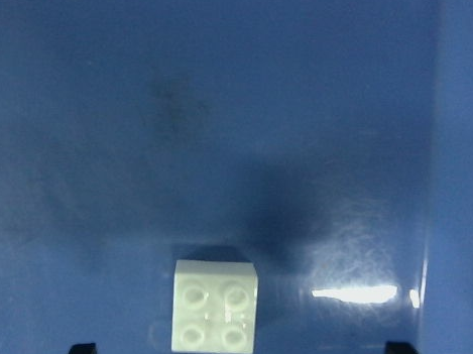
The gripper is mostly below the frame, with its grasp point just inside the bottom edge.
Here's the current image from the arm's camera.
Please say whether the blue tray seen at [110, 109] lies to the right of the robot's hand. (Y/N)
N

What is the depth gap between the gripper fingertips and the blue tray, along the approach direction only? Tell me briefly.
That'd be 38 millimetres.

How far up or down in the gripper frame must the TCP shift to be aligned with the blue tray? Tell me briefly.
83 millimetres up.

